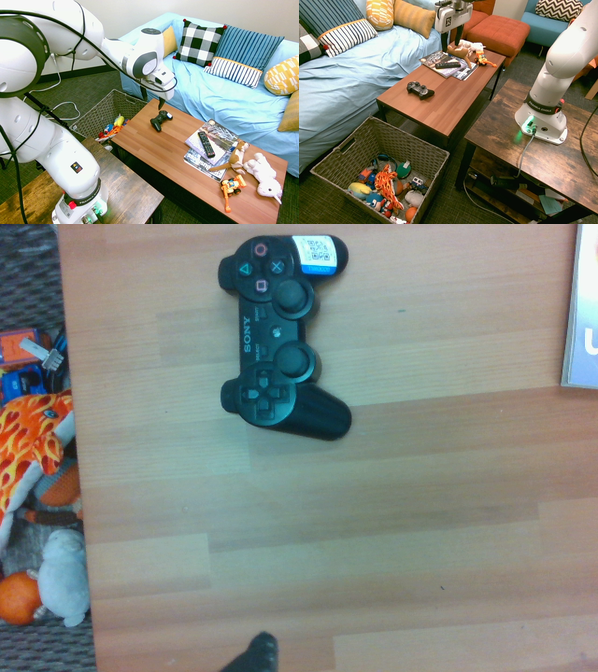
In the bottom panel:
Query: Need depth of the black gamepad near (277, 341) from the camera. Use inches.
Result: 15.8 in
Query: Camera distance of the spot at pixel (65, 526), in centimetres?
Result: 89.2 cm
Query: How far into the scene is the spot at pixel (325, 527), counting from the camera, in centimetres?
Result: 43.7 cm
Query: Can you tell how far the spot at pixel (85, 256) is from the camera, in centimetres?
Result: 44.5 cm
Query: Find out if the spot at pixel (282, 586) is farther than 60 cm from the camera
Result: no
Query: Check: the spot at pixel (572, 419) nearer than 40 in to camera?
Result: yes
